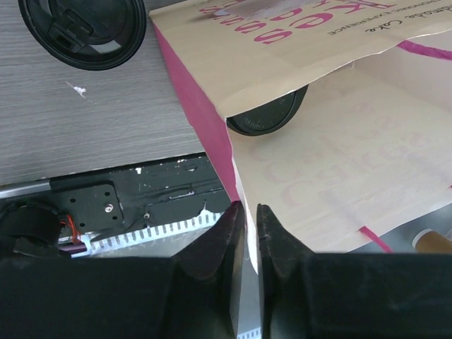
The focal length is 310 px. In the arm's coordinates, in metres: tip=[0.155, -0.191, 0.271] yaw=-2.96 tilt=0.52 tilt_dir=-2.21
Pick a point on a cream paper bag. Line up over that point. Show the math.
Cream paper bag: at (411, 123)
Spot straight below the gripper: (166, 84)
Error right in the picture ≈ 0.178 m
Error up in the picture ≈ -0.007 m
Picture right, in the arm's axes = (cos(yaw), sin(yaw)) = (cos(-2.96), sin(-2.96)) = (-0.984, -0.181)
Picture up, in the arm's axes = (-sin(yaw), cos(yaw)) = (0.181, -0.984)
Move = error right × picture right + error up × picture up = 0.178 × (-0.984, -0.181) + (-0.007) × (0.181, -0.984) = (-0.176, -0.025) m
Target = tip + move = (0.155, -0.191) + (-0.176, -0.025) = (-0.021, -0.216) m
Length of the move = √((-0.176)² + (-0.025)²) = 0.178 m
Already lined up (within 0.02 m)? 0.178 ≥ 0.02, so no
